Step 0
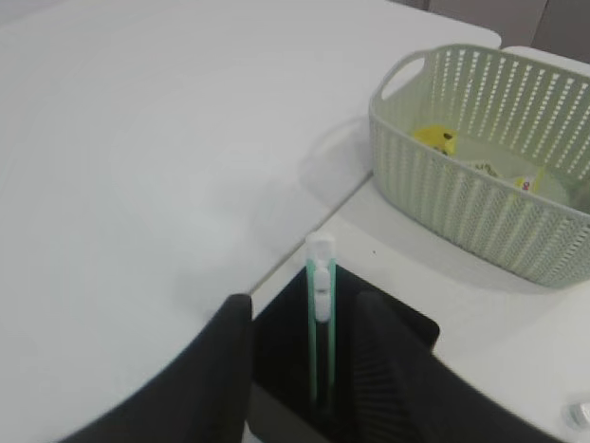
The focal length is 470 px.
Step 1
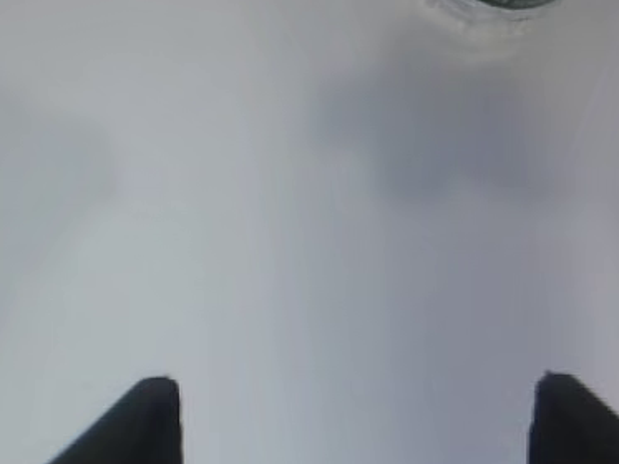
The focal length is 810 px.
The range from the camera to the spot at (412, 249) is 0.28 metres.
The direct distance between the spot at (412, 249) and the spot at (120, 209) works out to 0.10 metres.
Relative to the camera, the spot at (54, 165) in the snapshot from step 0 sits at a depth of 0.47 metres.
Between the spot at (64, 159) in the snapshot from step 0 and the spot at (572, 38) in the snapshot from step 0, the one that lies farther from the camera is the spot at (572, 38) in the snapshot from step 0.
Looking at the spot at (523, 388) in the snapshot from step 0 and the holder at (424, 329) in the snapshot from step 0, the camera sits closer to the holder at (424, 329) in the snapshot from step 0.
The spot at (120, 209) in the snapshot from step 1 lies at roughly 0.27 metres from the camera.
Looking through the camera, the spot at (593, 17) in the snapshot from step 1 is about 0.29 metres away.
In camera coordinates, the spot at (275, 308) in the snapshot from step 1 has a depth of 0.28 metres.
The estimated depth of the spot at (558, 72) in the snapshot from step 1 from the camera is 0.28 metres.
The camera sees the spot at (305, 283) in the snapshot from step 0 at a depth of 0.26 metres.
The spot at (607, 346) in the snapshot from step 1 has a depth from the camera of 0.28 metres.
